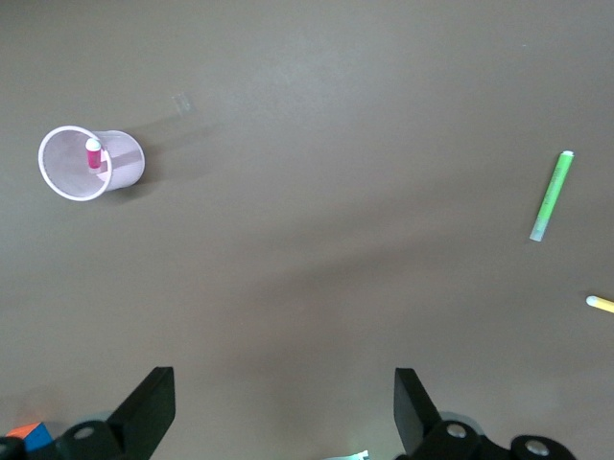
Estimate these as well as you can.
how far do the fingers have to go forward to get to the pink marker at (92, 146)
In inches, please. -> 11.0
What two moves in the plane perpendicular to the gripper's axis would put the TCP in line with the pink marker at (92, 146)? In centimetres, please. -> 24.3 to the left; 14.1 up
